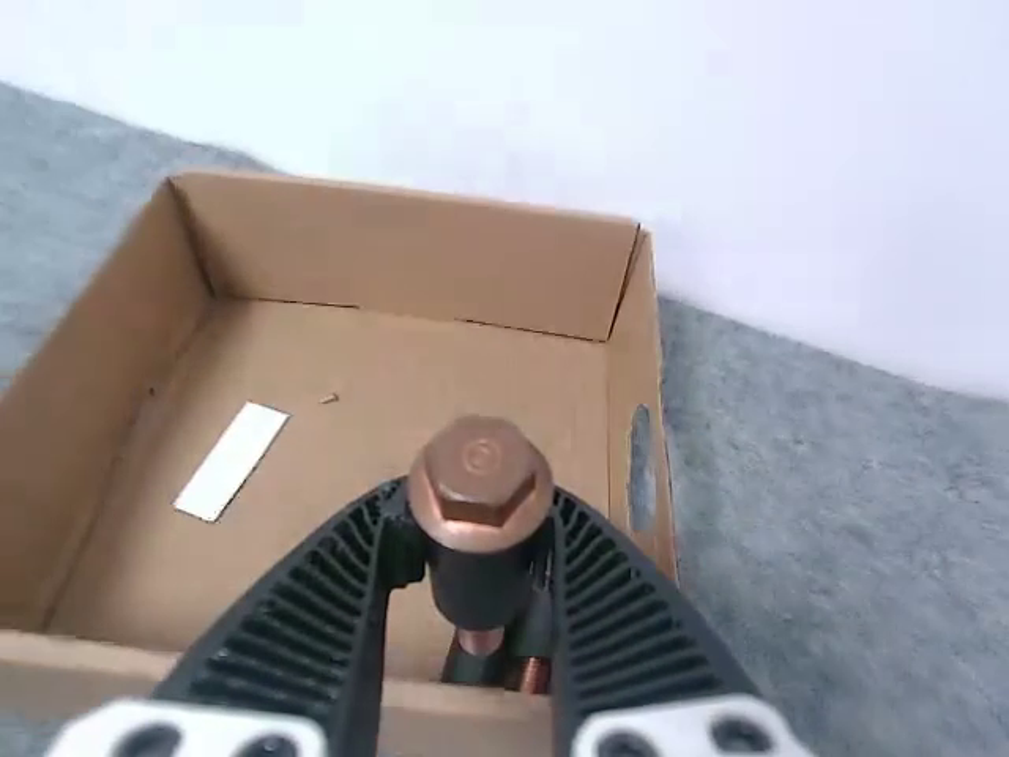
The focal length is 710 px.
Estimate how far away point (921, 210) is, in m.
0.29
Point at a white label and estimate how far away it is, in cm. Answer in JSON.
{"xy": [235, 462], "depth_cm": 27.0}
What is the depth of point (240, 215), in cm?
29.1
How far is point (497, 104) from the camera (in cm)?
32.4
